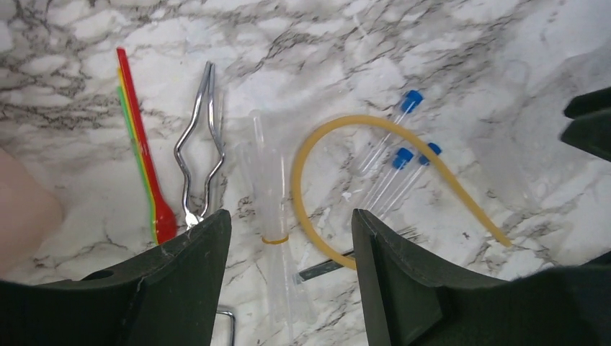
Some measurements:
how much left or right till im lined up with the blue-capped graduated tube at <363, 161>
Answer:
right: 5.4 cm
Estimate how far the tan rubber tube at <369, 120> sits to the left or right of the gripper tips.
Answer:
right: 5.6 cm
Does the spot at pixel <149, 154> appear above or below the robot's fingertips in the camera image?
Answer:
above
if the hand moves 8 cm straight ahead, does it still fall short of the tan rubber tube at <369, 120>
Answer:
yes
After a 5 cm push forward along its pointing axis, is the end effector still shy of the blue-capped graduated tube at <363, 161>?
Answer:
yes
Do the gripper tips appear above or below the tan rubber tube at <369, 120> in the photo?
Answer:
below
